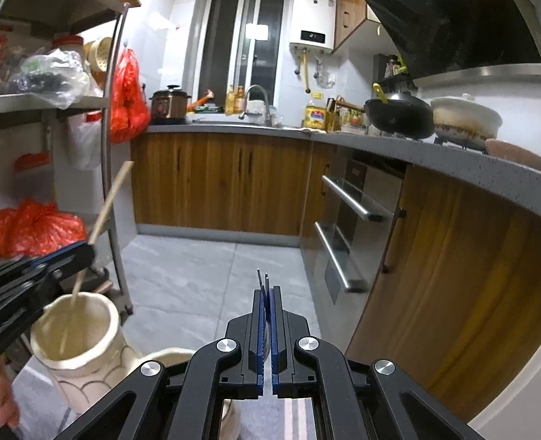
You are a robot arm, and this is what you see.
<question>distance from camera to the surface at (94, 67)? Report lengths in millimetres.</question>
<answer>799</answer>
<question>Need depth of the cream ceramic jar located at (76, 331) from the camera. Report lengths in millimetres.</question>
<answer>149</answer>
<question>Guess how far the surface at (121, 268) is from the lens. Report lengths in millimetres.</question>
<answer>858</answer>
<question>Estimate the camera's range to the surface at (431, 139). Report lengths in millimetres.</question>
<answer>956</answer>
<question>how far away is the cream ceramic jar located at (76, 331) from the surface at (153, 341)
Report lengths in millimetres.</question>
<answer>817</answer>
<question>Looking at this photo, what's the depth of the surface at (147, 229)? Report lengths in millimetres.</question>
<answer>1641</answer>
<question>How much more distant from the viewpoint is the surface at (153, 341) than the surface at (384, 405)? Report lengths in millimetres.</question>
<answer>762</answer>
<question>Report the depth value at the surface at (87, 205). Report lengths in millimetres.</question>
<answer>1018</answer>
